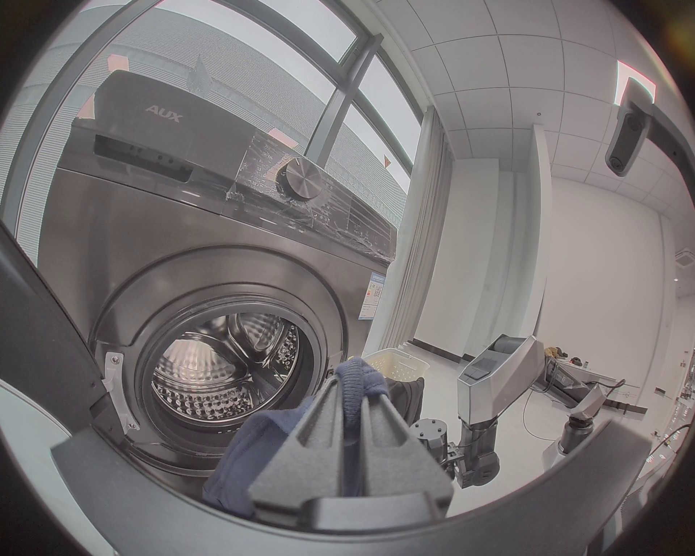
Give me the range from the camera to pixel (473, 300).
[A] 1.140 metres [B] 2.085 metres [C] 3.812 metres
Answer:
B
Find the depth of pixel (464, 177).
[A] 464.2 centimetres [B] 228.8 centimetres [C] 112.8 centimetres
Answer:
B
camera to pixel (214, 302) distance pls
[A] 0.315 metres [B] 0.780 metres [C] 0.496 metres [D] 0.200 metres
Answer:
D
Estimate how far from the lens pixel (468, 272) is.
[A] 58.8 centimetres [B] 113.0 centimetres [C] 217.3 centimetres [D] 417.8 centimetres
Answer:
C
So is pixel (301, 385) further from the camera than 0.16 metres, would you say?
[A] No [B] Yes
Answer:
B
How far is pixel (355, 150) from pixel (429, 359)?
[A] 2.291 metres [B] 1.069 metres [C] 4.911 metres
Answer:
A
